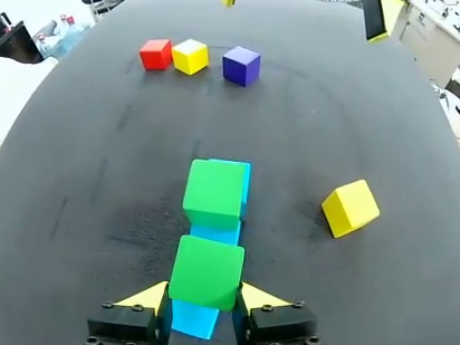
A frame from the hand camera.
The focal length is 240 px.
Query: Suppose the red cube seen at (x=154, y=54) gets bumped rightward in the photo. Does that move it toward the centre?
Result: yes
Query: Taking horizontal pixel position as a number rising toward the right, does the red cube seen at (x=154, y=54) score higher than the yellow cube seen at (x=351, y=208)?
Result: no
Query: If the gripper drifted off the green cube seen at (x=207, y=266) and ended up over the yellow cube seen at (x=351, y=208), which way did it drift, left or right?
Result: right
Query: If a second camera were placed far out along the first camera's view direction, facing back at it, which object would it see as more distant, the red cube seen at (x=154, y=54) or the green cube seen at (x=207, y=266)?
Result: the green cube
